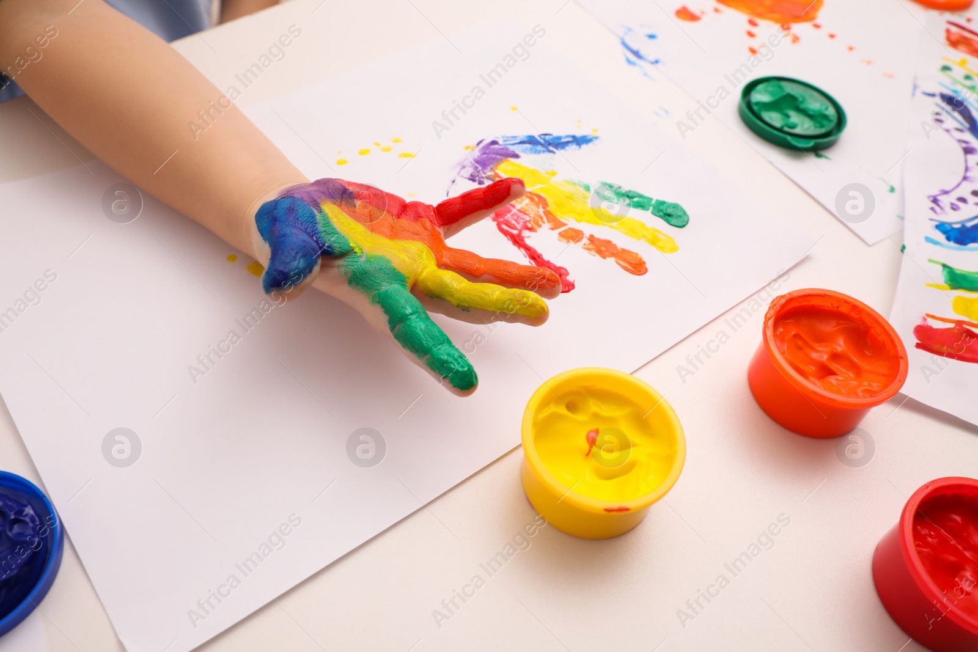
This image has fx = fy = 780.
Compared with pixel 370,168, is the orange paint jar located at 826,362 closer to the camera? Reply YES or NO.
YES
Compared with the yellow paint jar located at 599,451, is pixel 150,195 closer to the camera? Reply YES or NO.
NO
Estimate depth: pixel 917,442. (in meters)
0.319 meters
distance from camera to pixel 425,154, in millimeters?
396 millimeters
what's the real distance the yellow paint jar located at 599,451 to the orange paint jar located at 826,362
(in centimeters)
10.4 centimeters
